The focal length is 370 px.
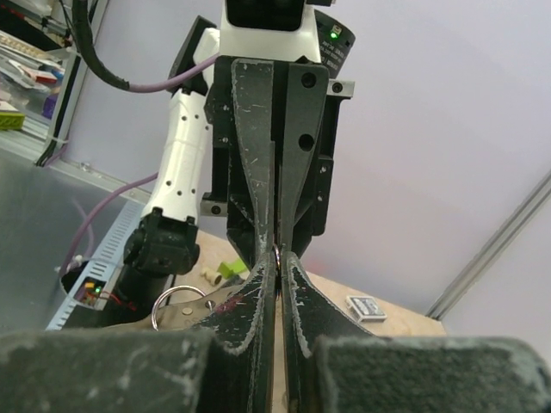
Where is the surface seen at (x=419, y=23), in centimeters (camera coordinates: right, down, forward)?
(27.3, -34.5, 68.9)

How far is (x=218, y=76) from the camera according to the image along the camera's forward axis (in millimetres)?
199

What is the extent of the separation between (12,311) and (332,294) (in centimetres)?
59.2

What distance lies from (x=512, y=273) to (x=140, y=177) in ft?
2.909

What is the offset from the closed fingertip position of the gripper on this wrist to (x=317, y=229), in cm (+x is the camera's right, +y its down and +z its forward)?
(2.4, -0.7, 8.4)

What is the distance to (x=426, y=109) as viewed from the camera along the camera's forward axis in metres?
0.766

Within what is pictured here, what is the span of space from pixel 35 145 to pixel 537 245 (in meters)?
1.116

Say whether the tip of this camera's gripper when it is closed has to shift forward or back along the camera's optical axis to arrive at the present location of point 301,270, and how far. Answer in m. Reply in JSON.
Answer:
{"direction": "back", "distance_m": 0.028}

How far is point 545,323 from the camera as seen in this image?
2.470 ft

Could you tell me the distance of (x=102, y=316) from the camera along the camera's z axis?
501mm

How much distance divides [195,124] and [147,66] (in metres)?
0.246

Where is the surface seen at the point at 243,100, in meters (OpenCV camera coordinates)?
(-0.016, -0.053, 0.189)

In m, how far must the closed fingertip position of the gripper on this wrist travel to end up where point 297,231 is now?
0.072

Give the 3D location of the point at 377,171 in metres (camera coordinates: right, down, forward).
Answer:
(0.228, -0.078, 0.824)

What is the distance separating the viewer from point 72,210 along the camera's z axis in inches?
25.78

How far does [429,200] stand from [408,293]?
284 millimetres

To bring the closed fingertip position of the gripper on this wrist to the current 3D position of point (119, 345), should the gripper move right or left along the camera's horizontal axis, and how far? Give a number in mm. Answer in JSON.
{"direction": "left", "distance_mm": 16}

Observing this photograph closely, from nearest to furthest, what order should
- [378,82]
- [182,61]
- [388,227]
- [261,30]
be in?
[261,30], [182,61], [378,82], [388,227]

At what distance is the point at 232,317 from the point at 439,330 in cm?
100.1

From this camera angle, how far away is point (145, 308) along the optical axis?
53.9 centimetres

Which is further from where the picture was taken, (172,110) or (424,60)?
(424,60)

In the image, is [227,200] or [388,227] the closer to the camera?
[227,200]

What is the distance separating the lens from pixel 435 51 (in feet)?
2.341

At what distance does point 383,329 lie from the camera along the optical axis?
81.1cm

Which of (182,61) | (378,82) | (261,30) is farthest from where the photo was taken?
(378,82)

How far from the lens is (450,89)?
749mm

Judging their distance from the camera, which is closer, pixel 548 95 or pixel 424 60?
pixel 424 60
